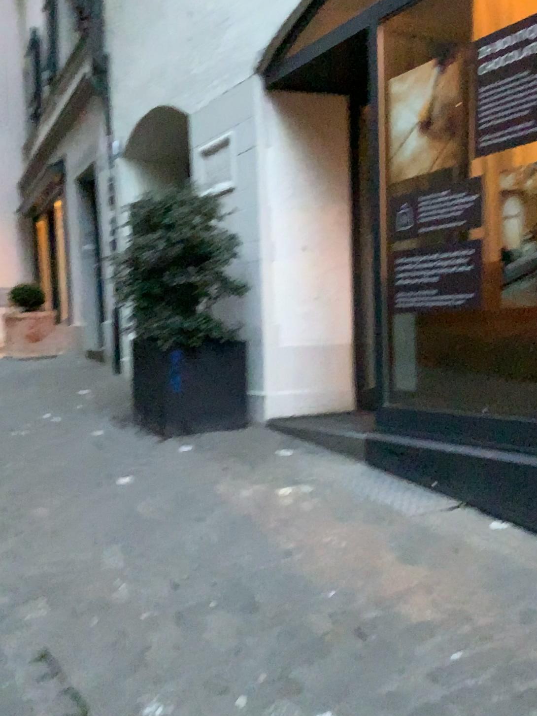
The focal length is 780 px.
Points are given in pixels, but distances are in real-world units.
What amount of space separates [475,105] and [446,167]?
0.41 m

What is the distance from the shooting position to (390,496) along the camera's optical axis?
3.69 metres

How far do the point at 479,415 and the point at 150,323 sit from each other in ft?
7.38

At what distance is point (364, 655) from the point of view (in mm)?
2307

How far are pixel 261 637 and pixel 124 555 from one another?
839mm

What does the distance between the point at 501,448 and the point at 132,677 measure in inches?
80.3

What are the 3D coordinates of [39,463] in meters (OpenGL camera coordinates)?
(-1.23, -0.57, -4.21)

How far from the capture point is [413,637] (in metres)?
2.41

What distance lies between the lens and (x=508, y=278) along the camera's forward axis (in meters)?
3.55

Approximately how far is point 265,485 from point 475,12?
241 centimetres

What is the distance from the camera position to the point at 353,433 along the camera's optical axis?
4673 mm

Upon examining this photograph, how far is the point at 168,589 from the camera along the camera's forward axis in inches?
109

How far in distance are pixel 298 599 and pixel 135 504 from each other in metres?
1.23

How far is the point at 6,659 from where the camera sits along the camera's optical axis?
90.2 inches

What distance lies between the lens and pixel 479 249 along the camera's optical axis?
3.61 m

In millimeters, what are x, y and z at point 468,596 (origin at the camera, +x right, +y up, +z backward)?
(685, -818, -2669)

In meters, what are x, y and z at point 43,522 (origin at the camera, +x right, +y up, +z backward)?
(-0.98, -0.72, -3.40)

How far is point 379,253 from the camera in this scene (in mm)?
4318
